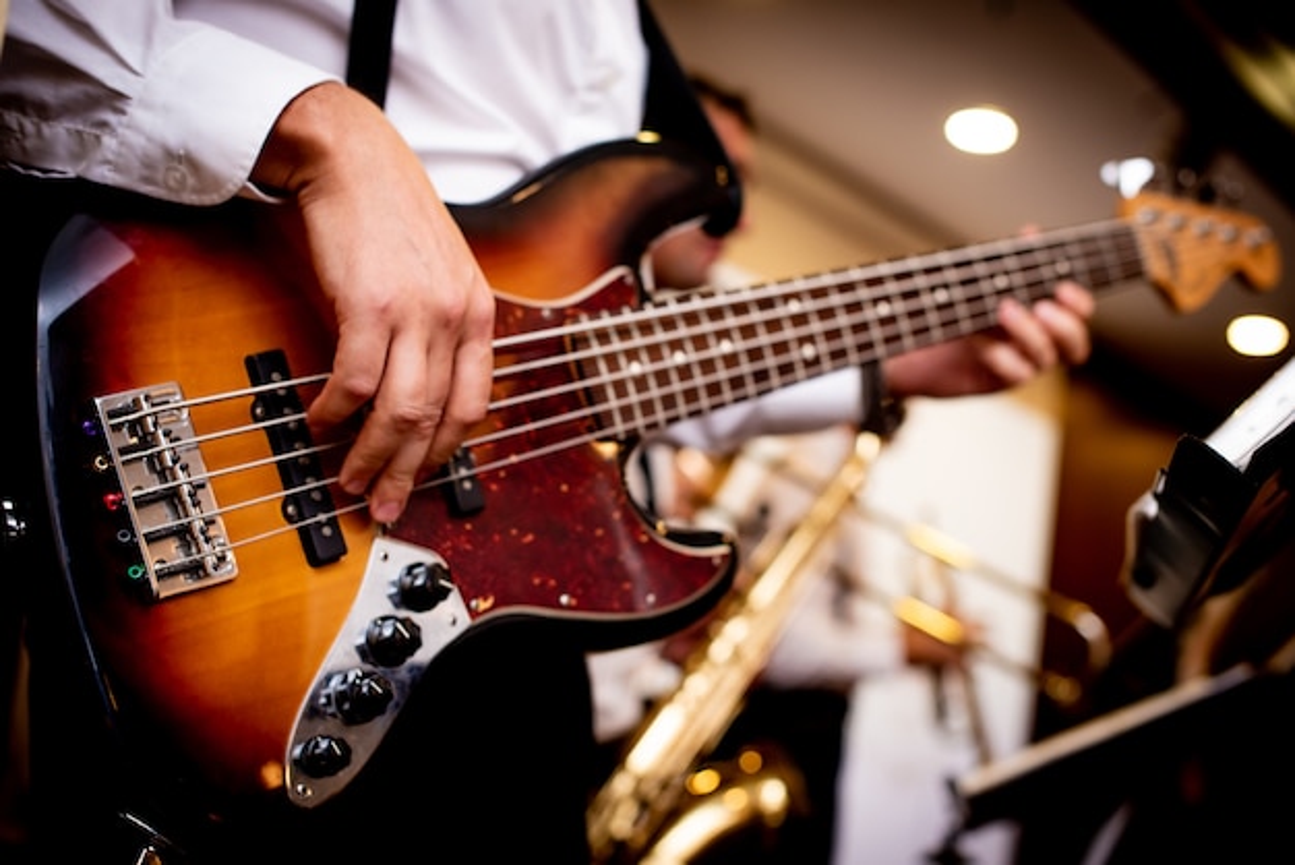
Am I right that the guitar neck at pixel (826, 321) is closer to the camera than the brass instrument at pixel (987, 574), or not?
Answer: yes
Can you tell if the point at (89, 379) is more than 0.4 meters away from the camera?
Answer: yes
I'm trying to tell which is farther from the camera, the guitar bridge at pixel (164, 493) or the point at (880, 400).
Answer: the point at (880, 400)
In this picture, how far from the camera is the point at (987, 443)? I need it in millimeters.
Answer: about 2381 millimeters
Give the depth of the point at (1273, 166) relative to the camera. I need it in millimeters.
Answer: about 1362 millimeters
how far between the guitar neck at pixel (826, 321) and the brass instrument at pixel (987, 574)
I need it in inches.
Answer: about 47.4 inches
